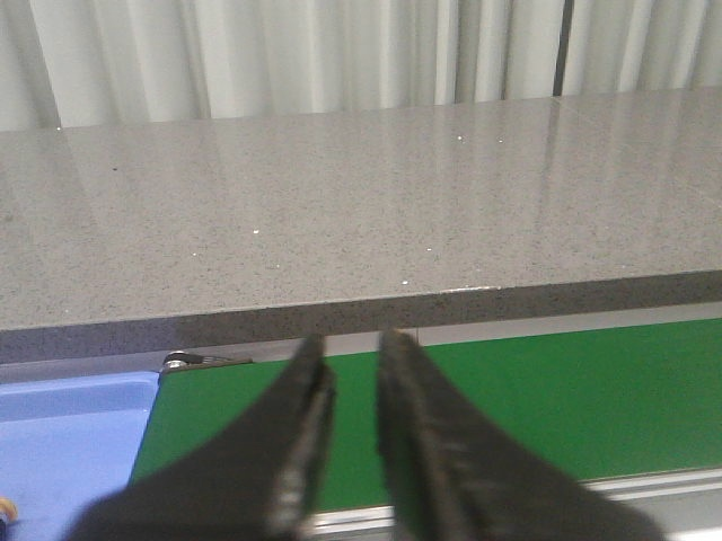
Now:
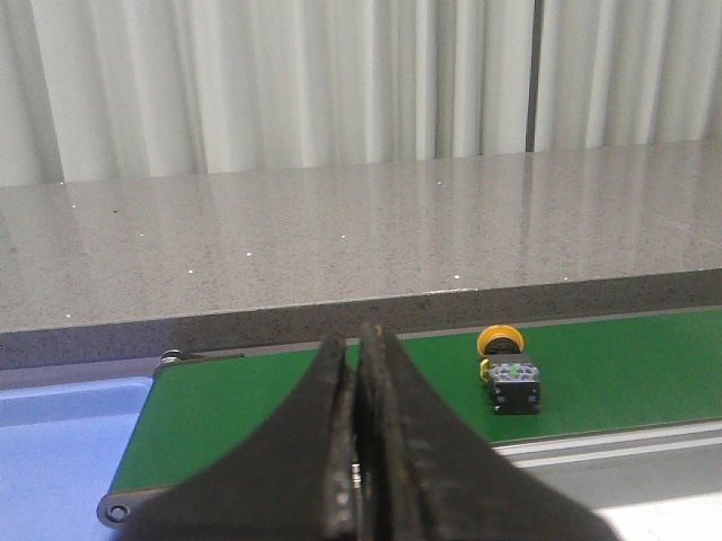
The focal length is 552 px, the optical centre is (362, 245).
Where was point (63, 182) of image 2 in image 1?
[61, 127]
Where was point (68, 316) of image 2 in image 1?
[67, 311]
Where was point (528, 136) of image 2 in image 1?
[557, 76]
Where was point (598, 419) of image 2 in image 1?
[628, 459]
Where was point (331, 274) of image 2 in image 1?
[343, 262]
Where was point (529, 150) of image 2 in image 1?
[557, 93]
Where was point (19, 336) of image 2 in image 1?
[17, 334]
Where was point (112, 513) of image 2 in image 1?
out of view
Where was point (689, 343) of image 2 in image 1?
out of view
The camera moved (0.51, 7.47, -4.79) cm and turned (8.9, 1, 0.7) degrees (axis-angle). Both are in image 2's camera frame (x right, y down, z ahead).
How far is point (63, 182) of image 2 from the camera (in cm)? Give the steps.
In image 1: (61, 127)
Lens distortion: small
Without the rotation = (61, 127) rotated by (-8.9, -1, -0.7) degrees = (54, 217)
Shift in y = 217 - 182 = 35 px
Pixels from centre = 217 - 245 = -28 px
Depth = (focal length · move down - pixels from centre · move ahead) / shift = (552 · 7.47 - (-28) · (-4.79)) / 35 = (4123.44 - 134.12) / 35 = 3989.32 / 35 = 114.0 cm
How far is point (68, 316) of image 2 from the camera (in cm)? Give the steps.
In image 1: (67, 311)
Lens distortion: small
Without the rotation = (67, 311) rotated by (-8.9, -1, -0.7) degrees = (46, 405)
Shift in y = 405 - 316 = 89 px
Pixels from centre = 405 - 245 = 160 px
Depth = (focal length · move down - pixels from centre · move ahead) / shift = (552 · 7.47 - 160 · (-4.79)) / 89 = (4123.44 - (-766.4)) / 89 = 4889.84 / 89 = 54.9 cm
